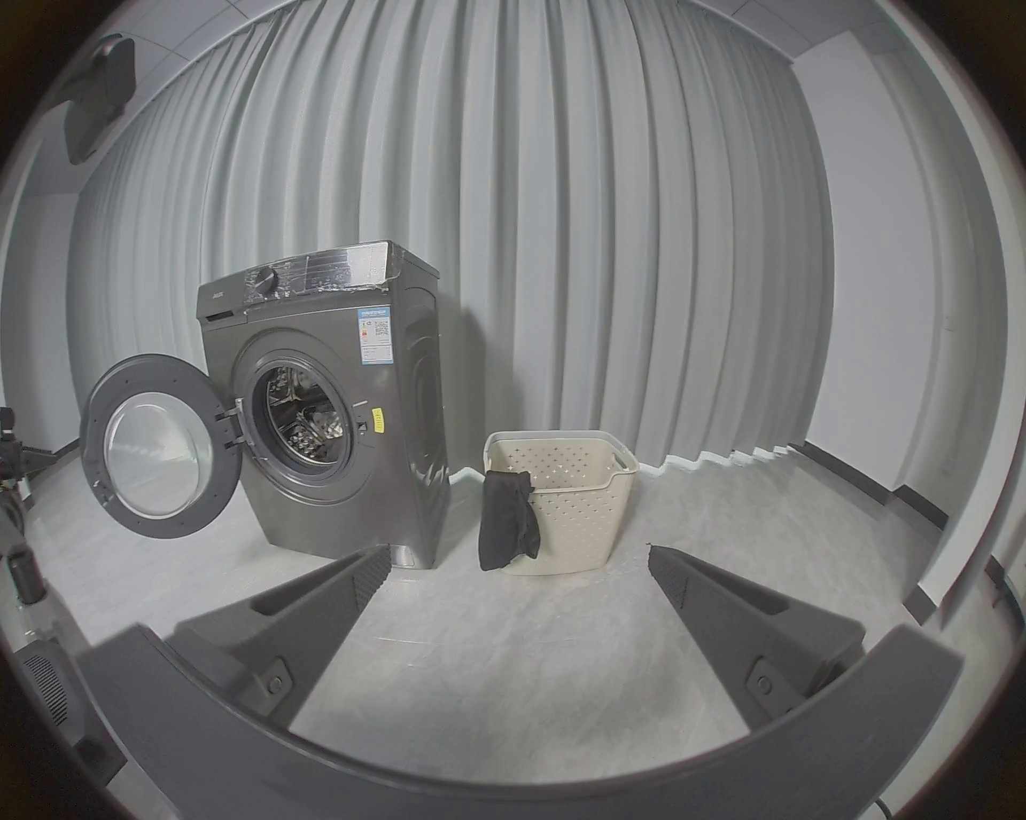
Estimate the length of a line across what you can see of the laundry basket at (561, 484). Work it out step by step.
Actual size ≈ 42.5 cm
Endpoints: (560, 430), (563, 572)
Size in the image = √((563 − 560)² + (572 − 430)²) = 142 px
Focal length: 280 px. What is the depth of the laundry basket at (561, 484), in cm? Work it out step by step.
Distance from the camera = focal length × actual size ÷ size in the image = 280 × 42.5 ÷ 142 = 83.8 cm
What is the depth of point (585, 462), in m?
0.88
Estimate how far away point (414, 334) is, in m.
0.62
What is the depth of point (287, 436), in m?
0.79
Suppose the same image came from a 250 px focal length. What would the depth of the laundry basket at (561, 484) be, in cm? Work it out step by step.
Distance from the camera = focal length × actual size ÷ size in the image = 250 × 42.5 ÷ 142 = 74.8 cm
